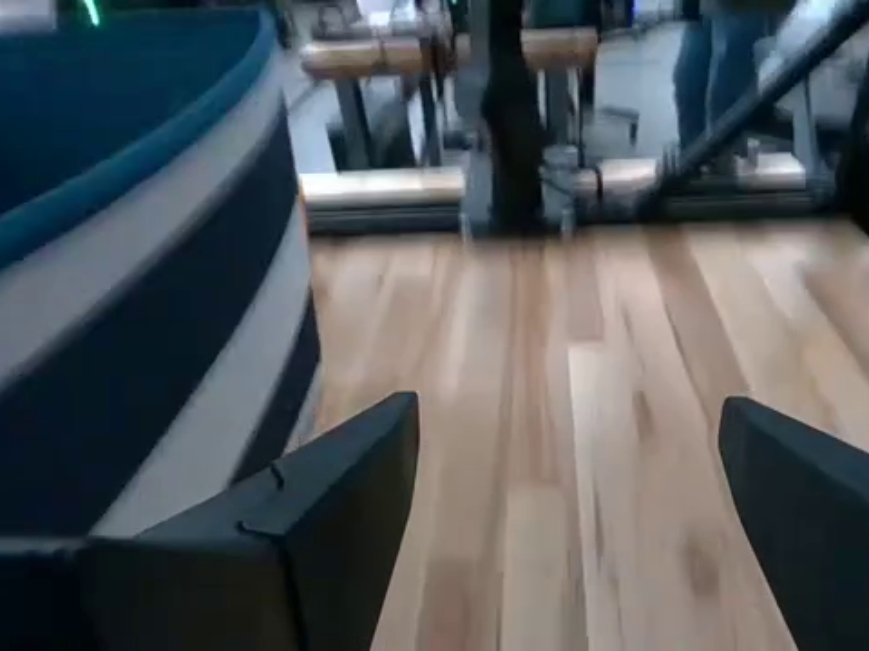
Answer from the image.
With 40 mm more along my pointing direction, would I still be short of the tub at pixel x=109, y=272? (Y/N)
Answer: Y
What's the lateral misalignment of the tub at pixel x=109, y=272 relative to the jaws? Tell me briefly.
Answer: That's 133 mm to the left.
